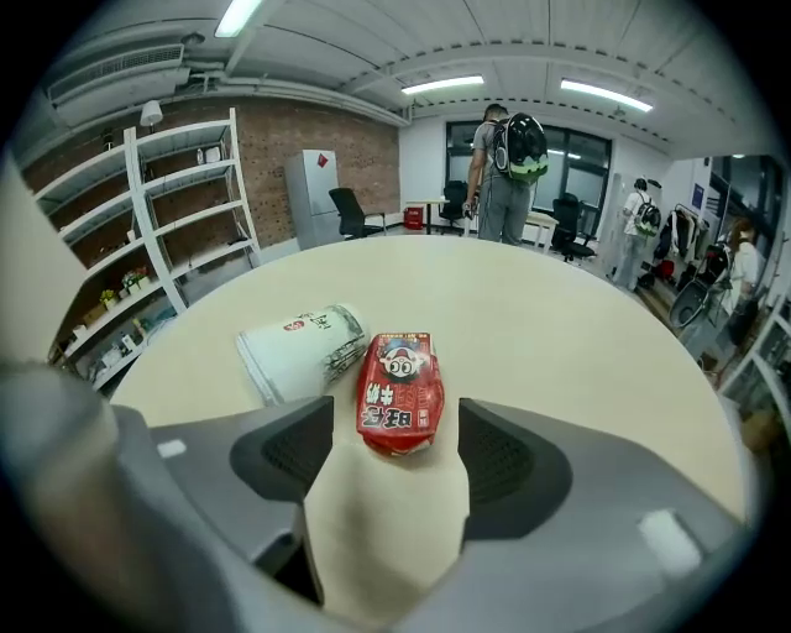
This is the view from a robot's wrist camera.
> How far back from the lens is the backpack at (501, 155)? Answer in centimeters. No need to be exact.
97
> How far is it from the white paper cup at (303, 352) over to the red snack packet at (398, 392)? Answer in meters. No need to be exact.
0.07
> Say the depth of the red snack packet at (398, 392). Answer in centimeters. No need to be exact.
12
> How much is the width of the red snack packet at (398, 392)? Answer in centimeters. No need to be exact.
6
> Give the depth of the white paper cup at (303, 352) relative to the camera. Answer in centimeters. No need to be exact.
12
